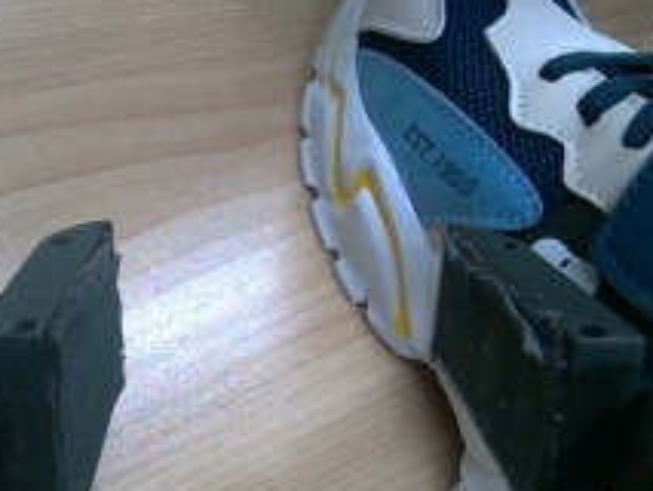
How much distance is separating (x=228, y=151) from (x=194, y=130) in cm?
1.0

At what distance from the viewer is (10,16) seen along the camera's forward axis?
160 millimetres

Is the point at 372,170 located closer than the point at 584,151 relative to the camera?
No

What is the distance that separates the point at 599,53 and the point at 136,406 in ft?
0.432

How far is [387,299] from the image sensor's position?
163 mm

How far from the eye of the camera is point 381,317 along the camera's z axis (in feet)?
0.545

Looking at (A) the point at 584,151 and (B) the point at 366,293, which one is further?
(B) the point at 366,293

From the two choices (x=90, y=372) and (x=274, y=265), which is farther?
(x=274, y=265)

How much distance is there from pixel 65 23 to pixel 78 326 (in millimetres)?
118

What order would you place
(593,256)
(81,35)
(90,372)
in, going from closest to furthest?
(90,372) → (593,256) → (81,35)

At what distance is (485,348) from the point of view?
0.096 metres

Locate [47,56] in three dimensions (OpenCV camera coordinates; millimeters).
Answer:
(-70, -47, 160)

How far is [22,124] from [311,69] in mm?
90

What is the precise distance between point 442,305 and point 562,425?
0.035m

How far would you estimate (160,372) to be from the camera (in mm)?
137

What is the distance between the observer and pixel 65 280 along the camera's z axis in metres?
0.082

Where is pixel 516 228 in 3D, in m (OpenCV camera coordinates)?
(0.037, -0.003, 0.140)

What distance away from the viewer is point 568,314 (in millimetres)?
84

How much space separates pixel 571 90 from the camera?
0.496ft

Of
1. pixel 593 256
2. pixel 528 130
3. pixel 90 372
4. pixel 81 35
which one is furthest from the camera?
pixel 81 35

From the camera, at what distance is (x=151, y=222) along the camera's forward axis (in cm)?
15.3

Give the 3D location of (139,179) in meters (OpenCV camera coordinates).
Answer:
(-0.045, -0.016, 0.157)

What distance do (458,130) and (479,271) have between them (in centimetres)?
6.0
